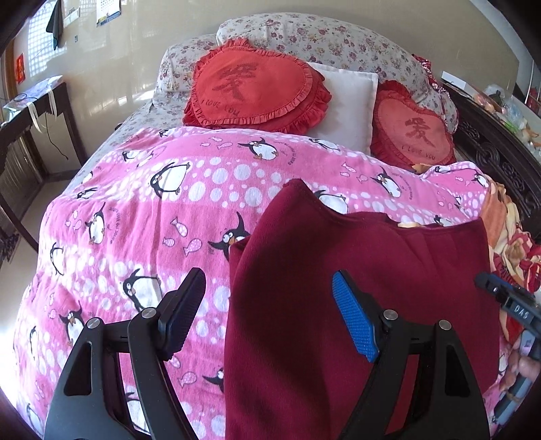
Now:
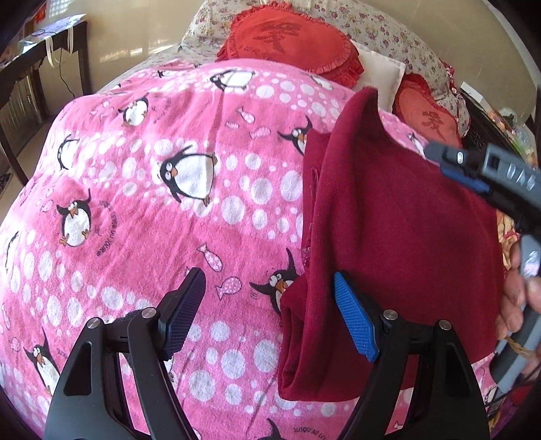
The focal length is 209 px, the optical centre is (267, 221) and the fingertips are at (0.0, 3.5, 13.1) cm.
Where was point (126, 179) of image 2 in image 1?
[102, 294]
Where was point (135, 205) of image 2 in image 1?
[112, 318]
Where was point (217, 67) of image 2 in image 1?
[159, 159]
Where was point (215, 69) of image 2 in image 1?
[157, 164]
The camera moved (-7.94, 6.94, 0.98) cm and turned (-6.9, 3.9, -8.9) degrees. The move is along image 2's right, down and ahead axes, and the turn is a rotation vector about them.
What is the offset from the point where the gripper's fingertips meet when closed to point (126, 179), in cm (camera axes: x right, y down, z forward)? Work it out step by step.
In image 1: (102, 294)
Lens distortion: too large to triangulate
Depth by eye ≈ 15.2 cm
Right of the camera ≈ -12.6 cm
Down from the camera ≈ -3.8 cm
Offset = (right, down, depth) - fingertips = (-12.6, -3.8, 15.2) - (0.0, 3.5, 13.1) = (-12.6, -7.3, 2.1) cm
Between the fingers? no
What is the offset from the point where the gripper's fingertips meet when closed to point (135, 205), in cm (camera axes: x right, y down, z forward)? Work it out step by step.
In image 1: (112, 318)
Lens distortion: too large to triangulate
Depth by eye ≈ 14.7 cm
Right of the camera ≈ -10.9 cm
Down from the camera ≈ -1.3 cm
Offset = (right, down, depth) - fingertips = (-10.9, -1.3, 14.7) - (0.0, 3.5, 13.1) = (-10.9, -4.8, 1.6) cm
Between the fingers? no
